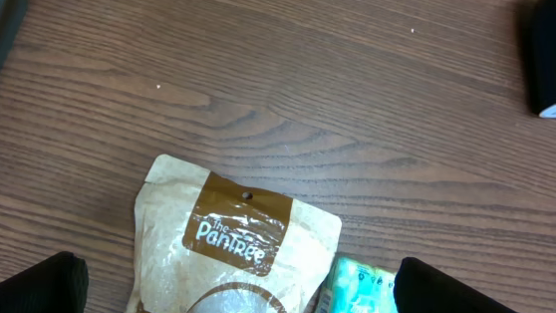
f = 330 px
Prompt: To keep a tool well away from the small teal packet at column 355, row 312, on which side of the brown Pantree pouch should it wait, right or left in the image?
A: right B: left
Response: B

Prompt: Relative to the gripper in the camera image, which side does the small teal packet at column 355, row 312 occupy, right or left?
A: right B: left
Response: A

